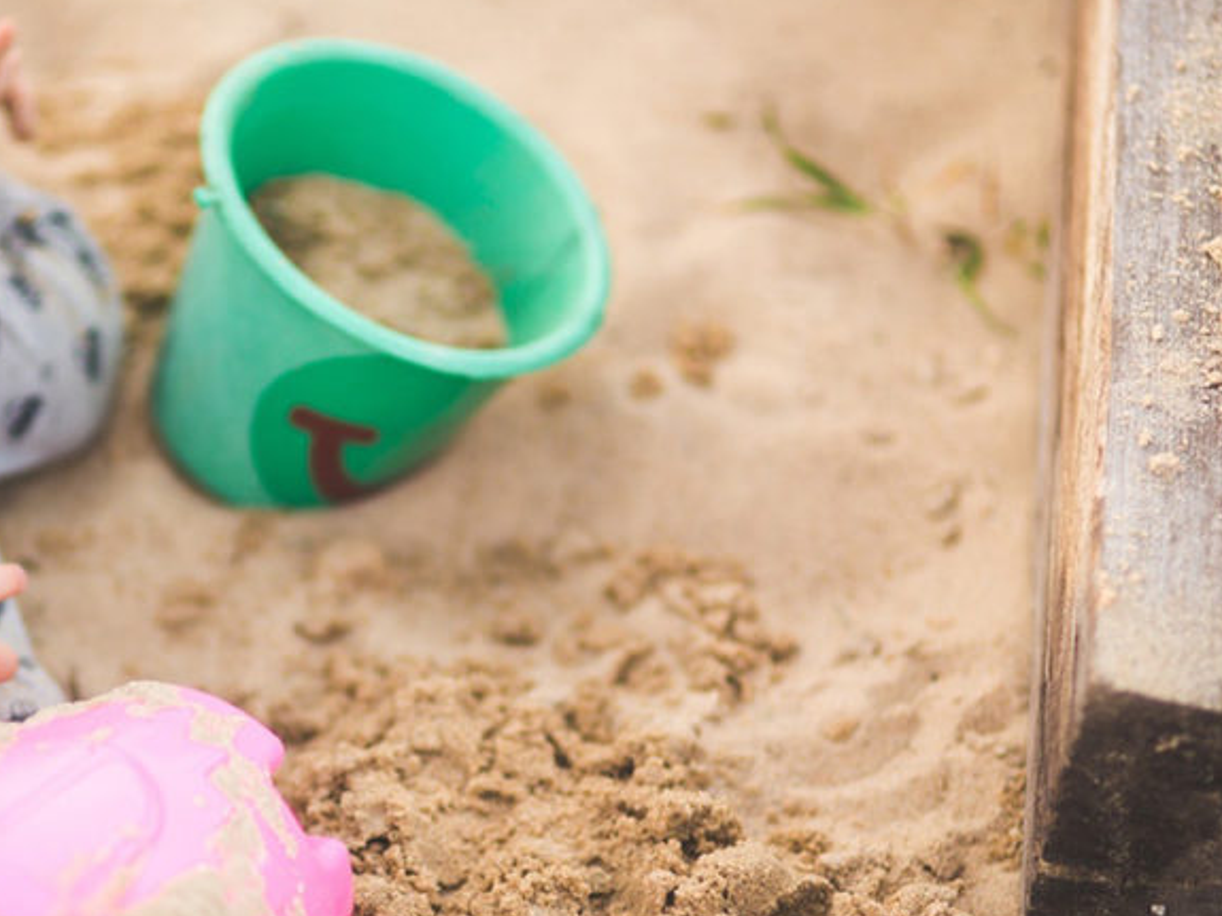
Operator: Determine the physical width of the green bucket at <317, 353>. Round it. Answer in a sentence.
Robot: The breadth of the green bucket at <317, 353> is about 15 centimetres.
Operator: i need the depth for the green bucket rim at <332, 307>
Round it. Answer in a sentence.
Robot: The green bucket rim at <332, 307> appears at a camera distance of 83 centimetres.
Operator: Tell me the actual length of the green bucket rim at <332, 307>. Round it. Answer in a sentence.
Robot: In the real world, the longest dimension of the green bucket rim at <332, 307> is about 17 centimetres.
